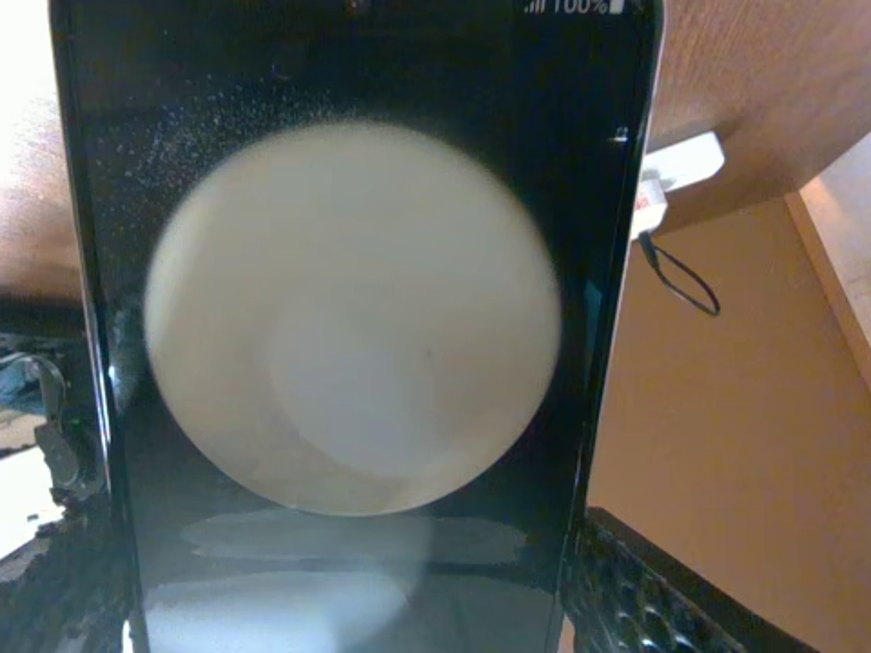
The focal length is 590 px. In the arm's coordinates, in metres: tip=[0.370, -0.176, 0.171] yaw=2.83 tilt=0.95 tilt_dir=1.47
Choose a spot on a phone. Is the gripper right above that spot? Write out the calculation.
Phone: at (508, 78)
Going straight down, the gripper lands at: (352, 535)
Gap right in the image ≈ 0.034 m
Gap up in the image ≈ 0.037 m
Image right, in the arm's axes = (cos(yaw), sin(yaw)) = (cos(2.83), sin(2.83)) = (-0.952, 0.307)
Image up, in the arm's axes = (-sin(yaw), cos(yaw)) = (-0.307, -0.952)
Move = gap right * image right + gap up * image up = 0.034 * (-0.952, 0.307) + 0.037 * (-0.307, -0.952) = (-0.044, -0.025) m
New position = tip + move = (0.370, -0.176) + (-0.044, -0.025) = (0.326, -0.201) m
Length of the move = sqrt((-0.044)^2 + (-0.025)^2) = 0.051 m
Lined up (within 0.02 m)? 0.051 >= 0.02, so no
